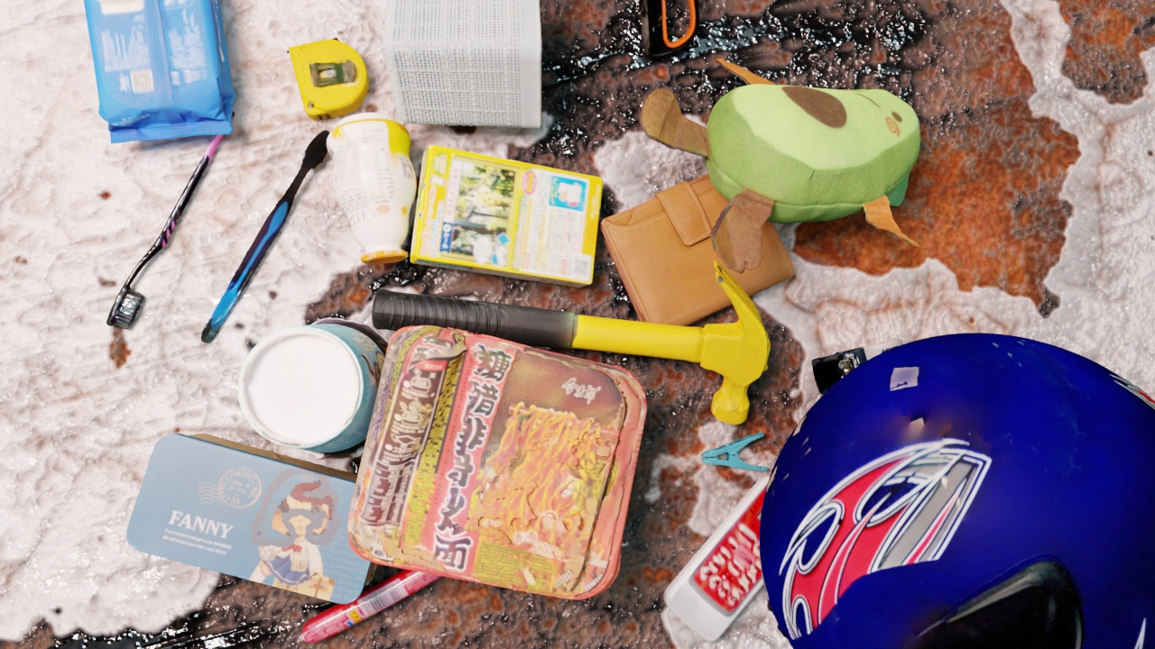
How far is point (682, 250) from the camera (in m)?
0.652
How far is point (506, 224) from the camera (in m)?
0.620
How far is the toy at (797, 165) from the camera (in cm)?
62.6
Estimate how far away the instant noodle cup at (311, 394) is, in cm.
58.4
